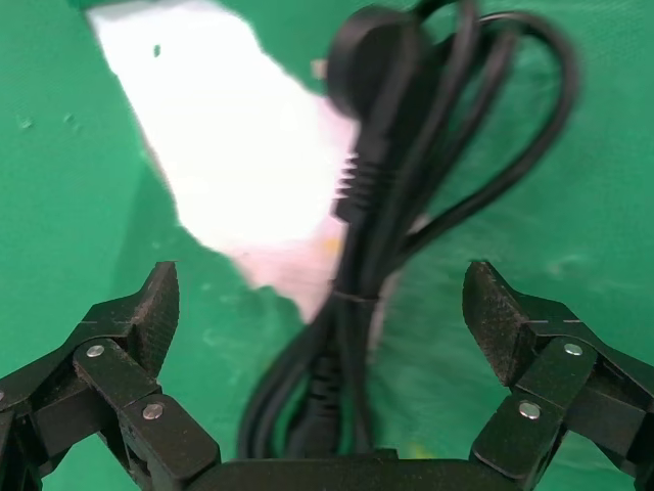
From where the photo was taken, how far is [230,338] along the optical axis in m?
0.183

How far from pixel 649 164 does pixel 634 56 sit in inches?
1.33

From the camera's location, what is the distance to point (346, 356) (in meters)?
0.154

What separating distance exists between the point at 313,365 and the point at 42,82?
6.30 inches

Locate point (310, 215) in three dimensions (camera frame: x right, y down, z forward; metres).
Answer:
(-0.007, -0.011, 0.169)

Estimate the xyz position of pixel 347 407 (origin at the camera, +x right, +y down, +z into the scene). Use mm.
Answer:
(7, 60, 163)

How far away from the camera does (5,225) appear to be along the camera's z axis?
0.191m

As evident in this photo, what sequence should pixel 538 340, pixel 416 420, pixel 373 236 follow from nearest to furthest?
pixel 538 340 → pixel 373 236 → pixel 416 420

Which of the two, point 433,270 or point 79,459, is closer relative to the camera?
point 433,270

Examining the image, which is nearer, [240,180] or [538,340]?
[538,340]

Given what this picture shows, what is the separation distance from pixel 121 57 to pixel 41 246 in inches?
3.54

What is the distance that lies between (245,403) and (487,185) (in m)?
0.129

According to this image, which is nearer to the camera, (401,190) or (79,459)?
(401,190)

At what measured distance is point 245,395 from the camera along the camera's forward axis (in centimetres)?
18.7

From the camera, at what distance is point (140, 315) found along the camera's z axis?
4.69 inches

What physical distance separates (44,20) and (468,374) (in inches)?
8.62

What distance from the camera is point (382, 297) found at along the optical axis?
0.172m

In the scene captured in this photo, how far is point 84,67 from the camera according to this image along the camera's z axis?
172 mm

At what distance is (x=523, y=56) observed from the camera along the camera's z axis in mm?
151

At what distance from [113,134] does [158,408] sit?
130mm

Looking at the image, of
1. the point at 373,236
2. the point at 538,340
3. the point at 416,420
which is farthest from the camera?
the point at 416,420

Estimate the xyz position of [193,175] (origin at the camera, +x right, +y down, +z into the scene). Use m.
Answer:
(-0.053, -0.028, 0.173)

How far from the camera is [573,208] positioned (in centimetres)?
15.5
